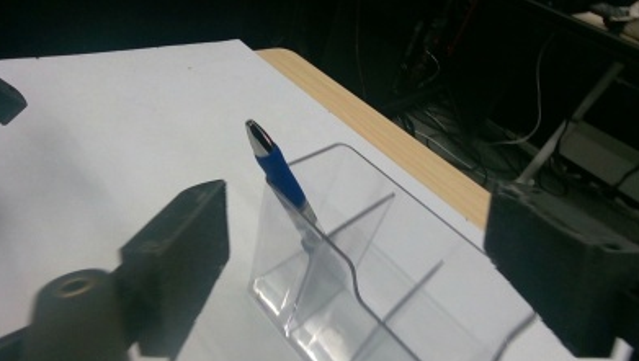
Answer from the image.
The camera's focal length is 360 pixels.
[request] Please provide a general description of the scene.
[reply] A transparent, divided container holding a blue and silver pen rests on a white covering on a table. Dark gripper fingers are visible on both sides of the view. The background is dim, with cables and part of another piece of furniture visible on the right.
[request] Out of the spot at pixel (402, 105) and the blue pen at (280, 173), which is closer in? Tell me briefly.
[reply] the blue pen at (280, 173)
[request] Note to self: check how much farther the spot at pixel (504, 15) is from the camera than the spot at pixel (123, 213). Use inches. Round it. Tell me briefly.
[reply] 47 inches farther.
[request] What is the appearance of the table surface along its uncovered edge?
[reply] The uncovered edge of the table has a light tan, wood-like finish.
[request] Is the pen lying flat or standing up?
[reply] The pen is standing up at a slant.
